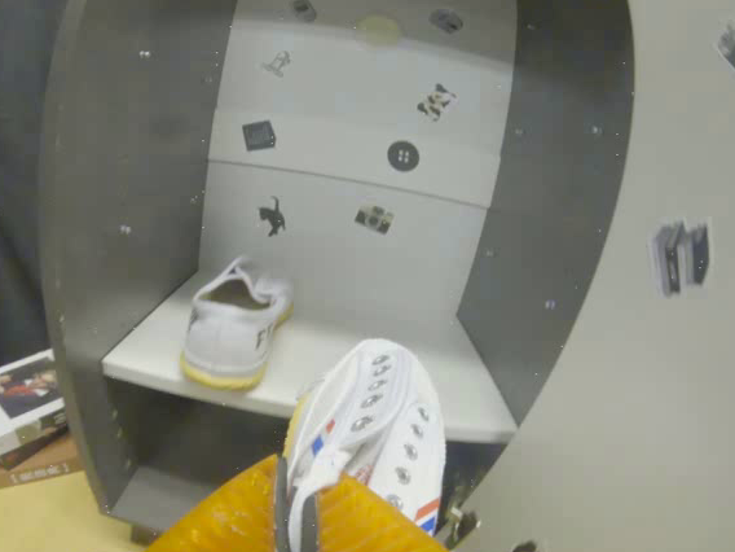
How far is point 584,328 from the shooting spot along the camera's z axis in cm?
25.0

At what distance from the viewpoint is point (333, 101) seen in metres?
0.472

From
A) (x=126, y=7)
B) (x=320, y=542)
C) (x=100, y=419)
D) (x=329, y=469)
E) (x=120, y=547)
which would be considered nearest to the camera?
(x=320, y=542)

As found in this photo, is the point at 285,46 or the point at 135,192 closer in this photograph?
the point at 135,192

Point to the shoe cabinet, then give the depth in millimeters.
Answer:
(131, 147), 293 millimeters

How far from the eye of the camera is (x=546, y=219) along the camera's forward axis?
0.352 m

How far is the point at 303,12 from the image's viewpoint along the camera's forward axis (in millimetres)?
433

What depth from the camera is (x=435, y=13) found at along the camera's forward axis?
440 millimetres

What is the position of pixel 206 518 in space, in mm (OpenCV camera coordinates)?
(-42, 78, 93)

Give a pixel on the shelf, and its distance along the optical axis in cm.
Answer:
[170,354], 31.7 cm

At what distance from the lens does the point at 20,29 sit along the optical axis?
536mm

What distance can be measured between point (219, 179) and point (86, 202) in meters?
0.254

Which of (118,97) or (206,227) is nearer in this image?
(118,97)

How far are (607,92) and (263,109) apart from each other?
0.382 meters

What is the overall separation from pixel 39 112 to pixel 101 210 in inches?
25.40

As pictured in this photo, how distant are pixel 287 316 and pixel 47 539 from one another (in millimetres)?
473

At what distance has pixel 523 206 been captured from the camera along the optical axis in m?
0.412

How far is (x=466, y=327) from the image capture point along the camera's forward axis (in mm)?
507

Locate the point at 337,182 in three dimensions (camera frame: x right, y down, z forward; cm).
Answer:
(-3.4, -13.0, 50.2)

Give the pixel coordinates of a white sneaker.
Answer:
(374, 421)
